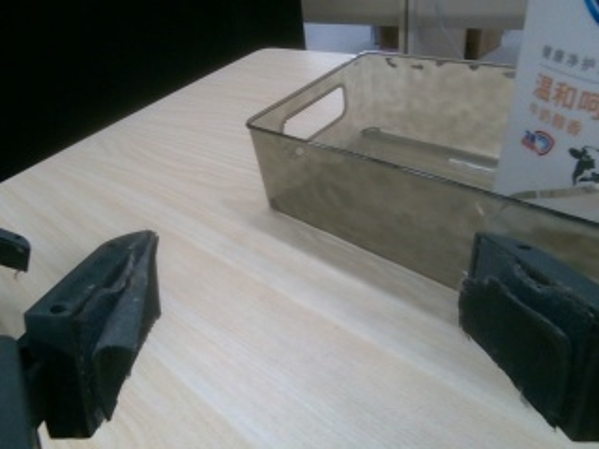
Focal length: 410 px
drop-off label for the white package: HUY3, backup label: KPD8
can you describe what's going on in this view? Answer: two dark, worn gripper fingers are reaching over a light wood-grain table. beyond them is a see-through plastic basket with a handle slot, and a white package with chinese writing and a cow picture is at the right. the background is very dark at the upper left.
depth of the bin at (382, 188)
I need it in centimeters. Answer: 23.5 cm
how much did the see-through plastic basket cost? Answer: i can't tell what it cost from a photo.
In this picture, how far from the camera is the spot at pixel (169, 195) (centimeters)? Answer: 37.9 cm
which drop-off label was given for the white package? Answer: it's HUY3
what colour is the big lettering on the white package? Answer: the big lettering on it is orange.
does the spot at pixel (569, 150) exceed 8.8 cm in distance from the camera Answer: Yes
